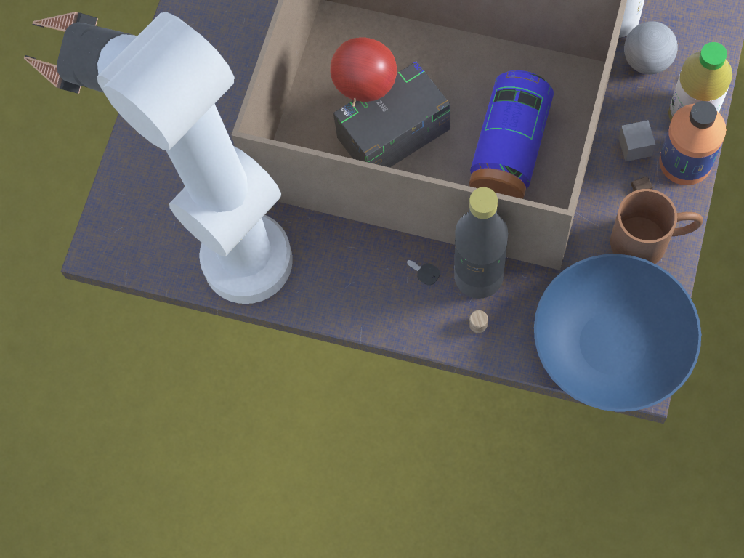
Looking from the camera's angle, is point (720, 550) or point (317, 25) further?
point (720, 550)

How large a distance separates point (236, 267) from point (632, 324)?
47.9cm

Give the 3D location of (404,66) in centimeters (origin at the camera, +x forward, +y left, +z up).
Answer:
(182.1, -4.2, 27.6)

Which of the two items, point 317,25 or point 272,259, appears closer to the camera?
point 272,259

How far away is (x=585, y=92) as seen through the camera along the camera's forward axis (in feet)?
5.89

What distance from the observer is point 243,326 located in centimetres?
259.3

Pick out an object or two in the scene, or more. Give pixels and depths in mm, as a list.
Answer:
- jar (511,133): 1698 mm

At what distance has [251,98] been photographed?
5.371ft

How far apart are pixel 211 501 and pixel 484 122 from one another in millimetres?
1045

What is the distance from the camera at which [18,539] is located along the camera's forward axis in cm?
247.5

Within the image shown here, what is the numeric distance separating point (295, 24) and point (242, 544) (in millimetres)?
1056

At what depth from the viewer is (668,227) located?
5.545 feet

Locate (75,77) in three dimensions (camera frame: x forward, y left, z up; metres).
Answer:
(1.484, 0.314, 0.214)

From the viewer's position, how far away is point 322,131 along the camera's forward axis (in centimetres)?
179.5

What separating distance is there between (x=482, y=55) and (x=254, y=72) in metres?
0.34

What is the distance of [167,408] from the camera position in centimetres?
254.5

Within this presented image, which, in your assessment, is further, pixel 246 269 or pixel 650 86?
pixel 650 86

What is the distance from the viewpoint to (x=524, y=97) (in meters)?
1.71
